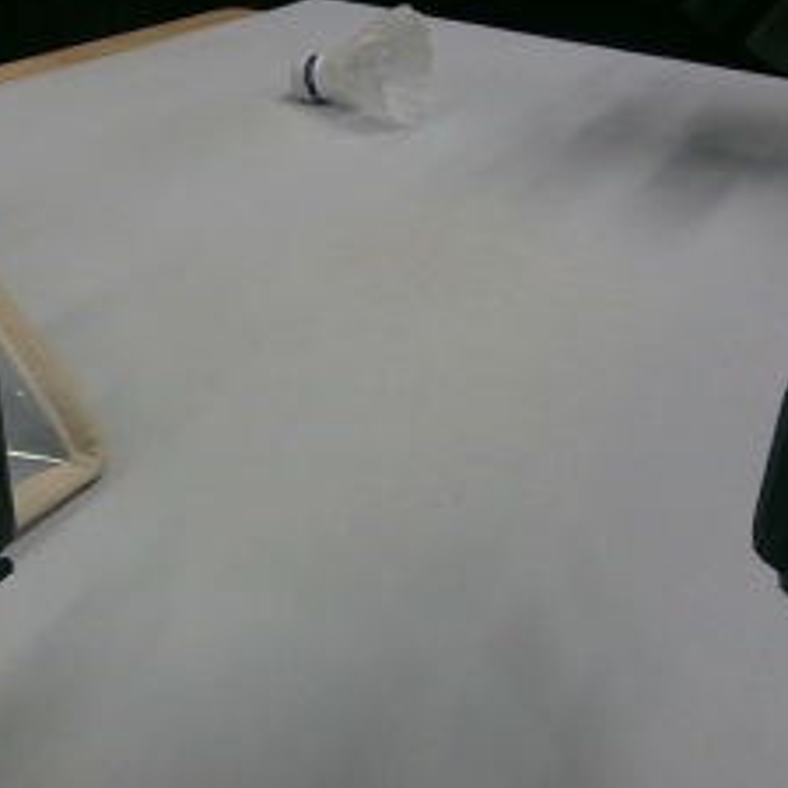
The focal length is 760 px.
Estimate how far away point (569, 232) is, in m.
0.330
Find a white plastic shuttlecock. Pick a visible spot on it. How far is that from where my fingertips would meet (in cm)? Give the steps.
Where the fingertips would meet: pixel (376, 418), depth ≈ 11.4 cm
White plastic shuttlecock: pixel (365, 78), depth ≈ 44.2 cm
Forward = object depth − fingertip depth = 44.2 − 11.4 = 32.8 cm
Right of the fingertips ≈ 2.2 cm
Down from the fingertips ≈ -17.6 cm
Distance = √(forward² + right² + down²) = √(32.8² + 2.2² + (-17.6)²) = 37.3 cm
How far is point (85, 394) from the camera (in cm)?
23.5
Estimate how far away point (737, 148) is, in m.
0.419
